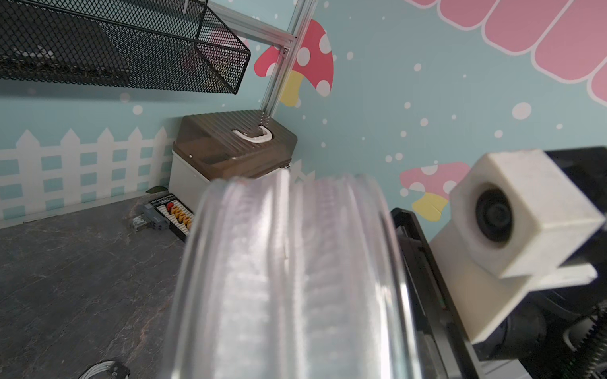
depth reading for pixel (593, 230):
3 inches
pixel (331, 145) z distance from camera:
32 inches
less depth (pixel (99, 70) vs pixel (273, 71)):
pixel (99, 70)
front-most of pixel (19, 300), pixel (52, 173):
pixel (19, 300)
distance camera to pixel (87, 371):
15 inches
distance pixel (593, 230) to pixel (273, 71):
34 inches
